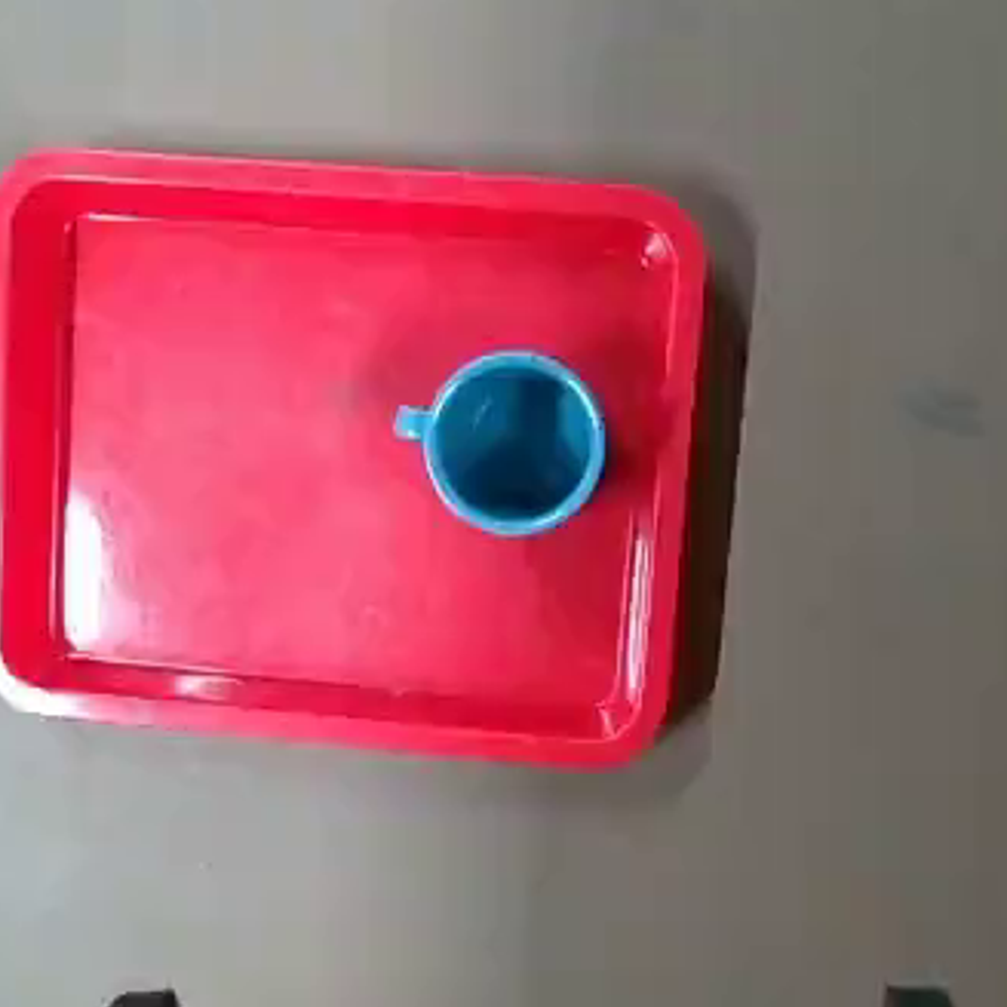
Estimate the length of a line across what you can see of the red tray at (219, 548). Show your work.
Physical size ≈ 26.3 cm
Edge pixels: (305, 736), (353, 167)
Apparent size = √((353 − 305)² + (736 − 167)²) = 571 px
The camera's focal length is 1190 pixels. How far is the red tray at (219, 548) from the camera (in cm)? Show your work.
Distance from the camera = focal length × physical size / apparent size = 1190 × 26.3 / 571 = 54.8 cm
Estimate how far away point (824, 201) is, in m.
0.55
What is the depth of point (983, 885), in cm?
57.9
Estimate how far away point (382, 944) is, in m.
0.60
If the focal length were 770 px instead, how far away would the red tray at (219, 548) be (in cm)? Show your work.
Distance from the camera = focal length × physical size / apparent size = 770 × 26.3 / 571 = 35.5 cm
